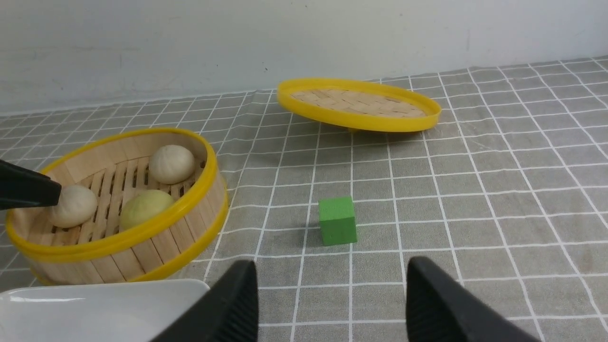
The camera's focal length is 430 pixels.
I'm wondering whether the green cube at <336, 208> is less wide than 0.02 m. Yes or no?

no

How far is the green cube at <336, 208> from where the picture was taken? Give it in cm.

42.5 cm

